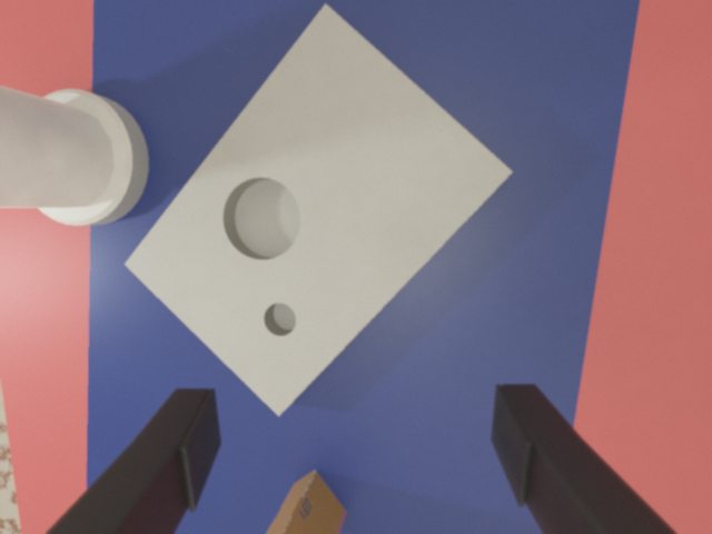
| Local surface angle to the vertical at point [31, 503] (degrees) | 90° |
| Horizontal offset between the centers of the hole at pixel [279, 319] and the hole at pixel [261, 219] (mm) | 64 mm |
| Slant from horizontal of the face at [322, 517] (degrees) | 90° |
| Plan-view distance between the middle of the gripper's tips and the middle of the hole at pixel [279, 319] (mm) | 85 mm |
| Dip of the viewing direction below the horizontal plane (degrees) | 77° |
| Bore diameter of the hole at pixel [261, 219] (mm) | 51 mm |
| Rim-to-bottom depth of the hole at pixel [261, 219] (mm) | 17 mm |
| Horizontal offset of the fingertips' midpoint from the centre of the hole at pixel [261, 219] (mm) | 102 mm |
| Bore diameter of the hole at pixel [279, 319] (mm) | 21 mm |
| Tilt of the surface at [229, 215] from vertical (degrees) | 1° |
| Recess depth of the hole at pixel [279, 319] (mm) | 17 mm |
